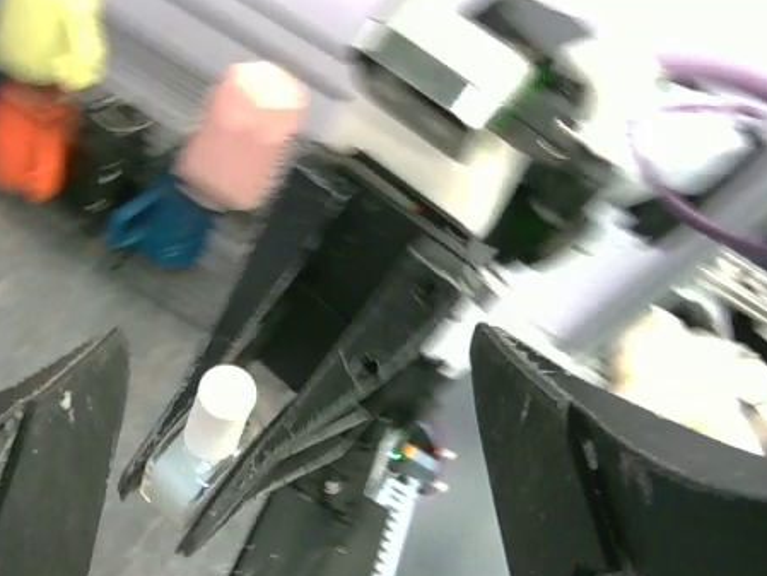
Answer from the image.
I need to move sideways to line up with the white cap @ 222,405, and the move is 2.0 cm left.
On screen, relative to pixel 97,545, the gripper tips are higher.
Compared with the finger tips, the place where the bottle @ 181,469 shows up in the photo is lower.
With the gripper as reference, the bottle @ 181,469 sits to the left.
